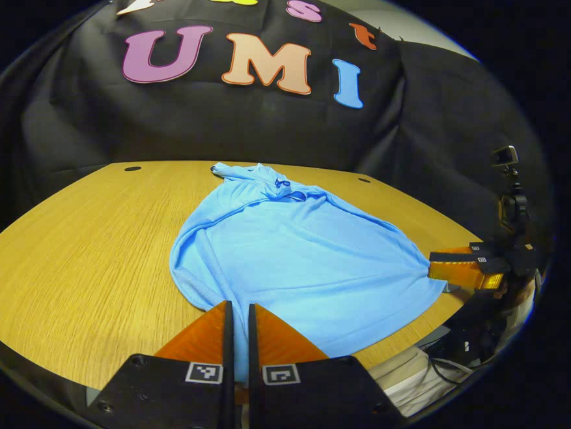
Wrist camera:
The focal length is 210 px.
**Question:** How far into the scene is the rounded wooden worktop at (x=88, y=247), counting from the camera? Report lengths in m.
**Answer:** 0.156

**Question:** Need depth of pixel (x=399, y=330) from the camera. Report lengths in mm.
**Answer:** 142

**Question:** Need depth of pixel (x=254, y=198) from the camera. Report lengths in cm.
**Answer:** 34.9

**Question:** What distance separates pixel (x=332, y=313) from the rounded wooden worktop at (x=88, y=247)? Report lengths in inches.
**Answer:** 10.7

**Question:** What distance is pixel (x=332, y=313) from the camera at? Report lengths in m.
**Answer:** 0.156

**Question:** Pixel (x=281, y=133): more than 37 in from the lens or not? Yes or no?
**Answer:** No

